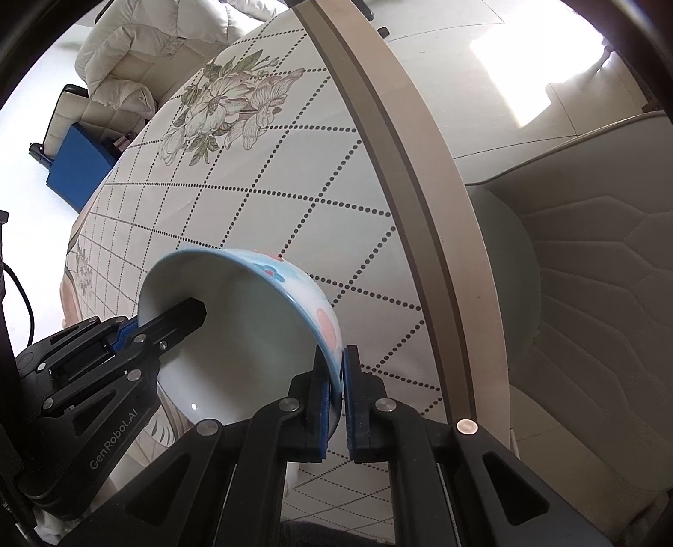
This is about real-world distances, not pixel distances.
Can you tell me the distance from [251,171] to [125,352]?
16.9cm

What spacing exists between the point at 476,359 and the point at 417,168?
13.8 centimetres

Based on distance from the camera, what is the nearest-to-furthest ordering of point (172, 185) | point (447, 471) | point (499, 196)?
point (447, 471), point (172, 185), point (499, 196)

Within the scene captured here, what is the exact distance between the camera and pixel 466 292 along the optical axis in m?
0.16

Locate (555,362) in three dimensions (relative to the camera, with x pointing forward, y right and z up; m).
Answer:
(0.294, 0.352, -0.137)

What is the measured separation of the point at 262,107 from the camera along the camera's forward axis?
0.19 metres

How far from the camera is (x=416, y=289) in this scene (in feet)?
0.56

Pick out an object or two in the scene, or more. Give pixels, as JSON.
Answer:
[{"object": "blue box", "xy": [78, 165]}, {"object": "padded chair", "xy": [594, 294]}]

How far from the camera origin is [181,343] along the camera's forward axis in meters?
0.14

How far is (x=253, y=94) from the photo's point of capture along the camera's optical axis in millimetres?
192

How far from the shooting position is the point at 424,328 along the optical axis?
0.569 ft

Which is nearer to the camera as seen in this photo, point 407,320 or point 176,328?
point 176,328

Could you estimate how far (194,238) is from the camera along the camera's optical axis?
0.24m

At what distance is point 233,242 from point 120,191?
268mm

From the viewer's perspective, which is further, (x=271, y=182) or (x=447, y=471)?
(x=271, y=182)

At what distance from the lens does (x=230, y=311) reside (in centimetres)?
15.6

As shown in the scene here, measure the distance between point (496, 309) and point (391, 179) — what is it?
0.11 meters

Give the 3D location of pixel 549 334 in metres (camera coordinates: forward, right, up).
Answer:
(0.329, 0.361, -0.099)
